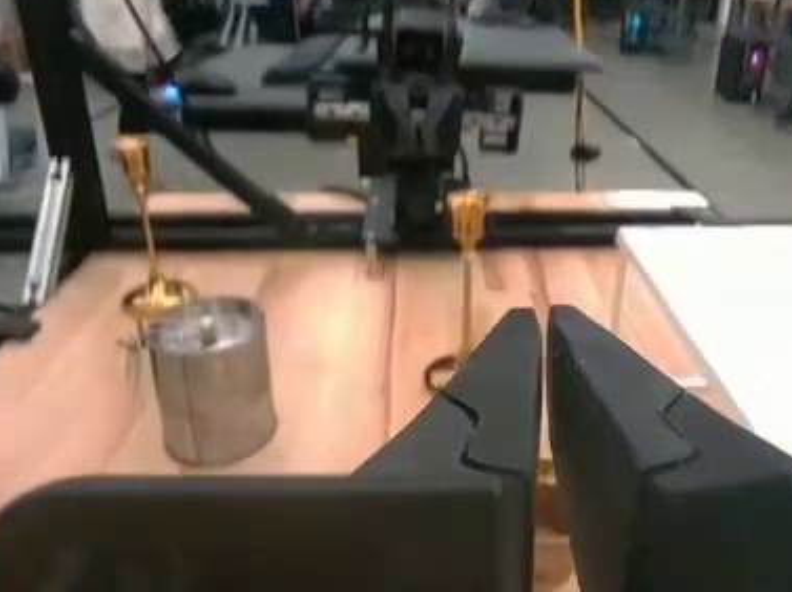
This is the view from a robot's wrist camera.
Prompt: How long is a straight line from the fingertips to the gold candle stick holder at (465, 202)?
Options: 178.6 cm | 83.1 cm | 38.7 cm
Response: 38.7 cm

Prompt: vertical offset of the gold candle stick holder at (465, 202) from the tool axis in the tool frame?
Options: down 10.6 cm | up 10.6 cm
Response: down 10.6 cm

